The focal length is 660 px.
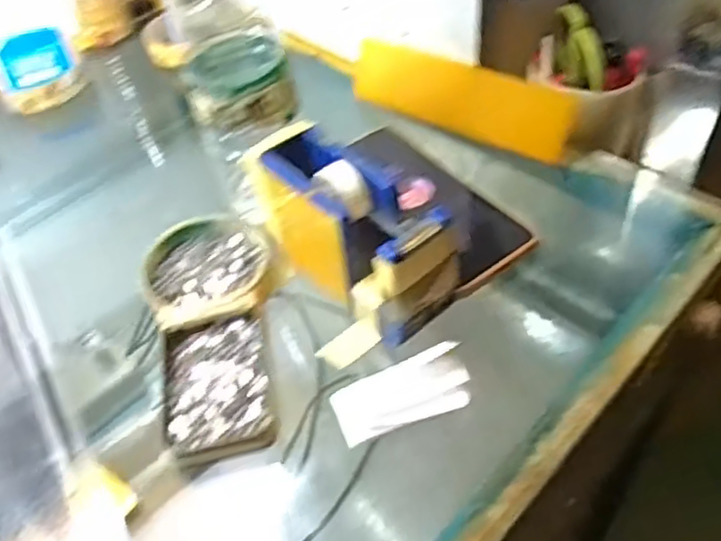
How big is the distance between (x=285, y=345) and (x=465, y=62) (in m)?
0.28

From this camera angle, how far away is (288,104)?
41.2 centimetres

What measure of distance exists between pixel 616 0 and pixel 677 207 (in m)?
0.18

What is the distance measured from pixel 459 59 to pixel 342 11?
137mm

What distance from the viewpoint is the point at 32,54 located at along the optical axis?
60.3 centimetres

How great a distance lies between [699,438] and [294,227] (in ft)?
3.10

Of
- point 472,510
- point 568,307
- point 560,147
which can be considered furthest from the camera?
point 568,307

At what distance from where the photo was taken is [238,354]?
382mm

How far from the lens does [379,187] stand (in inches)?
14.27

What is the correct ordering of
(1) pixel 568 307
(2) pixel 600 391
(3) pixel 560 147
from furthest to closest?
(1) pixel 568 307, (3) pixel 560 147, (2) pixel 600 391

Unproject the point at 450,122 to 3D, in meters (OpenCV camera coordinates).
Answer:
(0.072, -0.118, 0.525)

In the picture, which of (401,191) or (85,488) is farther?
(401,191)

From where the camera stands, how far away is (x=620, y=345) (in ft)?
1.24

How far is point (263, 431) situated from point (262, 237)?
0.468 feet

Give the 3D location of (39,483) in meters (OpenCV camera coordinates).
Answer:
(-0.164, 0.109, 0.337)

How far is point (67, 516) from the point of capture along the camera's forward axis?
328 millimetres

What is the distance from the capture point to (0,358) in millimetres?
399

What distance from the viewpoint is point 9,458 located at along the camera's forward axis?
1.141ft

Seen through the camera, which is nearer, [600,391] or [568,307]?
[600,391]

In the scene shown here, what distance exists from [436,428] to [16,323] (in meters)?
0.31

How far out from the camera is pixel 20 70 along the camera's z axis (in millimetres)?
603

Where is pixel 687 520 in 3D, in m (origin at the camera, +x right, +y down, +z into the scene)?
(0.531, 0.405, 1.067)

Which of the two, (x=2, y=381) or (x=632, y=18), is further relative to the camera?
(x=632, y=18)
